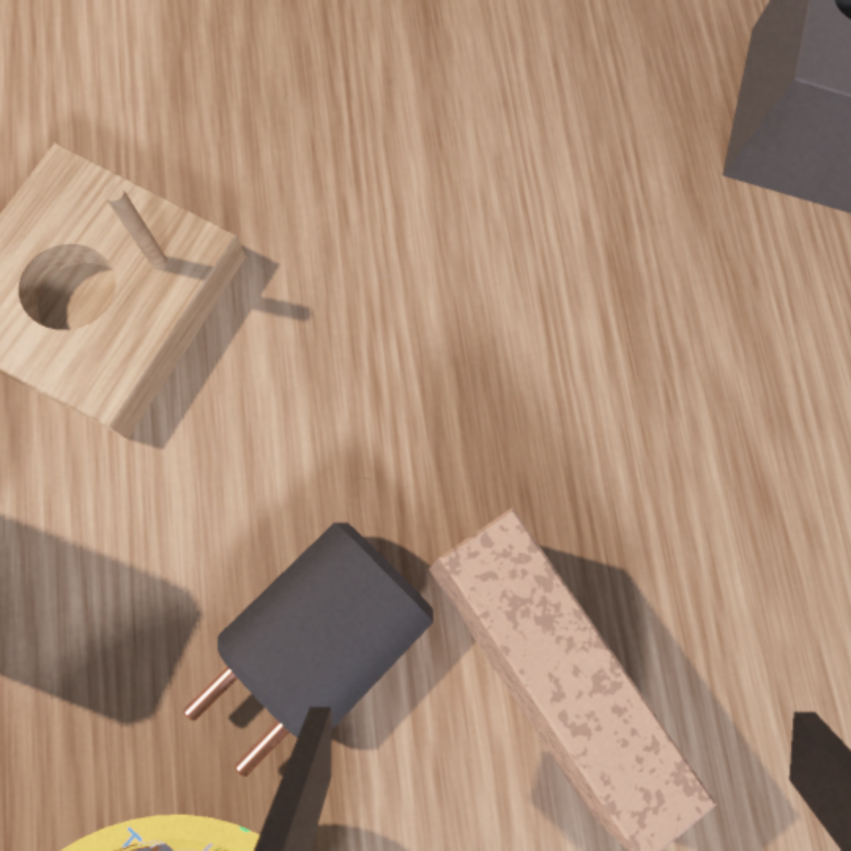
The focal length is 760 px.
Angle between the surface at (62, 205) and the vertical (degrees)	90
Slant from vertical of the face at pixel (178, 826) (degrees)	90
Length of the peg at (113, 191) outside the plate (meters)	0.04
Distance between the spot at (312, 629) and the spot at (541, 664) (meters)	0.06
